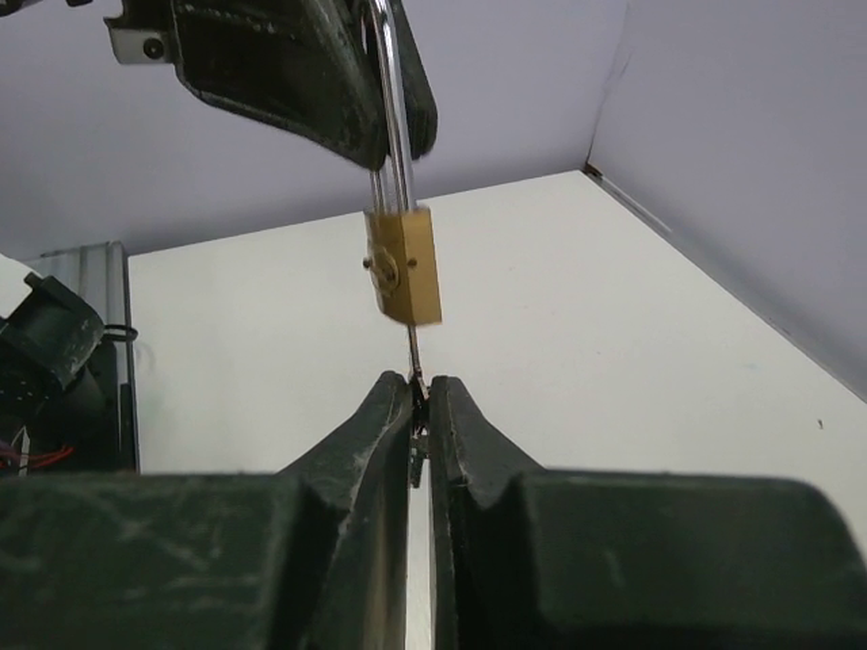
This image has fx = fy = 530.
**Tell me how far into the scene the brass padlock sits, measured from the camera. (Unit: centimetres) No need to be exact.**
~12 centimetres.

